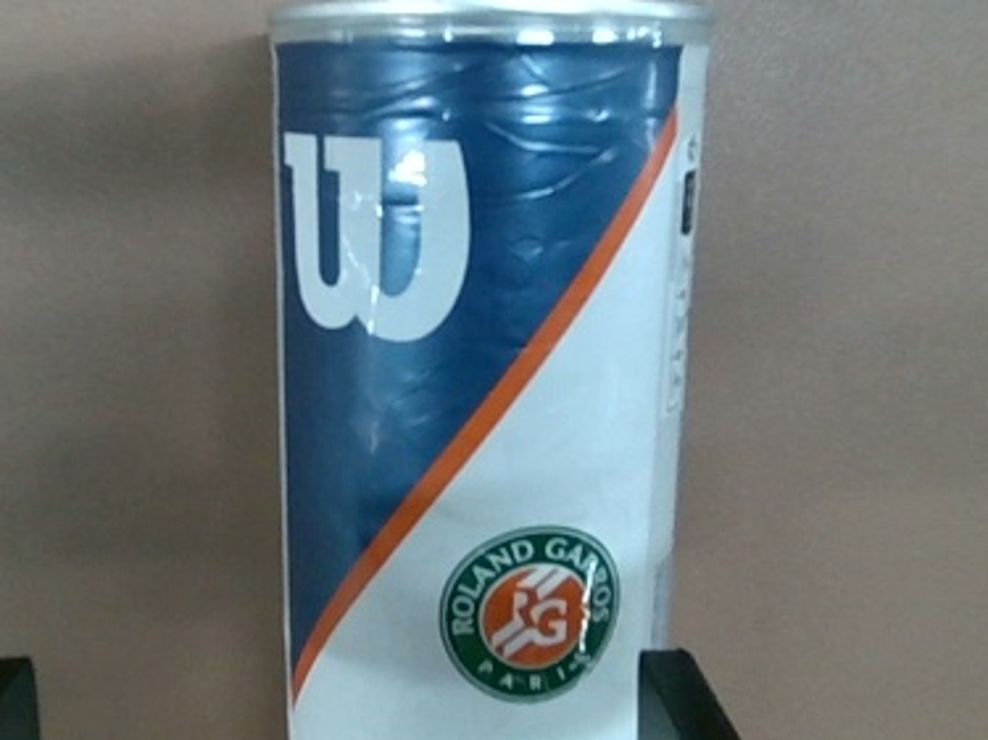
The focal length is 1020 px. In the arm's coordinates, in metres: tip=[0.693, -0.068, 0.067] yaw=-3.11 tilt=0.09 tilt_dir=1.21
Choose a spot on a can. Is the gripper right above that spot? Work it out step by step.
Can: pixel (480, 454)
Going straight down, the gripper lands at: (341, 658)
Gap right in the image ≈ 0.022 m
Gap up in the image ≈ 0.037 m
Image right, in the arm's axes = (cos(yaw), sin(yaw)) = (cos(-3.11), sin(-3.11)) = (-1.000, -0.032)
Image up, in the arm's axes = (-sin(yaw), cos(yaw)) = (0.032, -1.000)
Move = gap right · image right + gap up · image up = 0.022 · (-1.000, -0.032) + 0.037 · (0.032, -1.000) = (-0.021, -0.038) m
Goal = tip + move = (0.693, -0.068) + (-0.021, -0.038) = (0.672, -0.106) m
Length of the move = √((-0.021)² + (-0.038)²) = 0.043 m
Lined up (within 0.02 m)? 0.043 ≥ 0.02, so no
